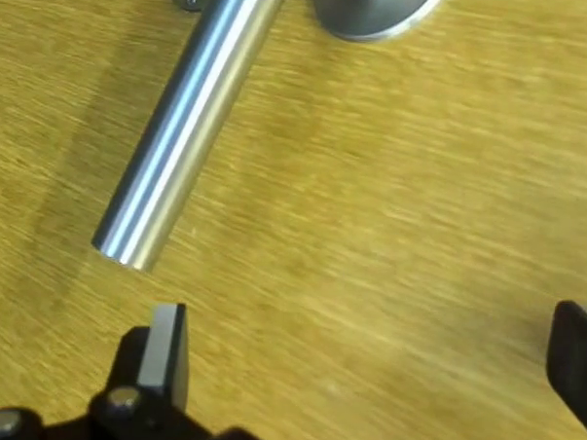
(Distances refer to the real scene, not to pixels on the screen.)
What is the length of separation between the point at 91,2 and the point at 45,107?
0.055 m

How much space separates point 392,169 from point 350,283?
1.46 inches

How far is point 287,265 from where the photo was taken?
217 mm

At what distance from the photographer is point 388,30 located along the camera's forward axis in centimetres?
21.9

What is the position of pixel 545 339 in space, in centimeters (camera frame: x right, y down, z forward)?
(6.2, 3.0, 17.2)

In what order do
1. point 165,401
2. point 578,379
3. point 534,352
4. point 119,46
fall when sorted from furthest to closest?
point 119,46 → point 534,352 → point 578,379 → point 165,401

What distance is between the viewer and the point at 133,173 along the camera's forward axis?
0.179 m

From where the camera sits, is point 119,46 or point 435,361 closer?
point 435,361

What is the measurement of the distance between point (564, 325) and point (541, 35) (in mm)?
86

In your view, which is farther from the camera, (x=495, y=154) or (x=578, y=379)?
(x=495, y=154)

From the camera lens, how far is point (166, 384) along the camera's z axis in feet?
0.390

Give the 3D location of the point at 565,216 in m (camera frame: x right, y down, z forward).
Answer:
(0.069, -0.001, 0.178)

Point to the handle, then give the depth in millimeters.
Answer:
[204, 88], 179 millimeters

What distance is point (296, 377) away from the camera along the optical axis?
204mm

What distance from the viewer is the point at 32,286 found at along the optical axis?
28.1 cm

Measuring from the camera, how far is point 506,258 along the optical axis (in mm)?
182

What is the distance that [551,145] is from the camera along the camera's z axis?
0.608 feet
